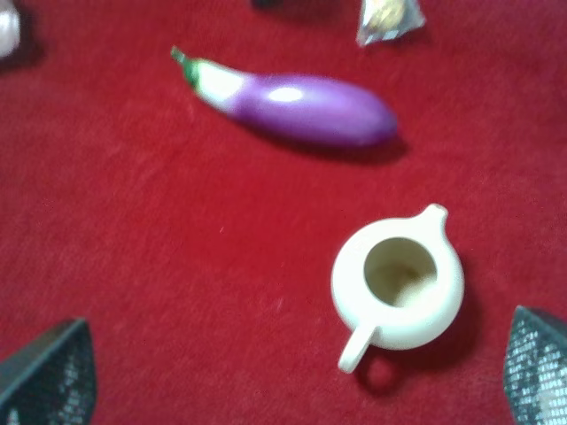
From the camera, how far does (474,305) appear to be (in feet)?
1.311

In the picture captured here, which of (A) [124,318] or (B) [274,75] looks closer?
(A) [124,318]

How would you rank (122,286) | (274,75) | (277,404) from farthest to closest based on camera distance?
1. (274,75)
2. (122,286)
3. (277,404)

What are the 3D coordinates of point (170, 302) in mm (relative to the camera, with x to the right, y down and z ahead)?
(-89, 69, 419)

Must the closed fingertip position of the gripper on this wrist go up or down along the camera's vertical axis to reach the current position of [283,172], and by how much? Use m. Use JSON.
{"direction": "up", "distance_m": 0.064}

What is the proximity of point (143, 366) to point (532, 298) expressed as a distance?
0.954ft

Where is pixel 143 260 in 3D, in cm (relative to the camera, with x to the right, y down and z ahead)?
(-11.4, 3.8, 43.2)

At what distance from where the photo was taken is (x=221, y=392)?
15.46 inches

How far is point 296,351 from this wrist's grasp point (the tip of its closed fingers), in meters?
0.287

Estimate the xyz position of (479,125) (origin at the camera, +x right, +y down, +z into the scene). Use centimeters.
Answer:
(16.0, -7.2, 44.8)

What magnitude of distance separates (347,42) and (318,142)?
11.0cm

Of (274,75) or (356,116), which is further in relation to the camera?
(274,75)

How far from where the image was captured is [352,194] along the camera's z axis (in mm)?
437

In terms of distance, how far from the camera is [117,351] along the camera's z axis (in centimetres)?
41.0

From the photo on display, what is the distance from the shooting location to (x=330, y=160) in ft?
1.473

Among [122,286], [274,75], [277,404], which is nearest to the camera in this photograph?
[277,404]

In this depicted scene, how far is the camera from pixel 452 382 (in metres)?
0.382

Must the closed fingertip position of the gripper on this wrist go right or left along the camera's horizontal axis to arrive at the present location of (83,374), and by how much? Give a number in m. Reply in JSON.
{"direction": "left", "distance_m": 0.048}

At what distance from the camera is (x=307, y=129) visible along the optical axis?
1.402 ft

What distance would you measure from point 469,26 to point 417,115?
10.0 cm

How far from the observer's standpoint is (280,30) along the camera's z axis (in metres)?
0.493

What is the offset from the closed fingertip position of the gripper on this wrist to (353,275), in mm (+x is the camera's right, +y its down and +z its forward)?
(43, 12, 236)

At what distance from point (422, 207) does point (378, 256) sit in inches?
2.83

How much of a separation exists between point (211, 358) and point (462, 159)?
252mm

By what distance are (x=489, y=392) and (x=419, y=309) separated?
0.299 ft

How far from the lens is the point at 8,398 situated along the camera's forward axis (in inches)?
3.59

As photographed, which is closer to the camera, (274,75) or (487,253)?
(487,253)
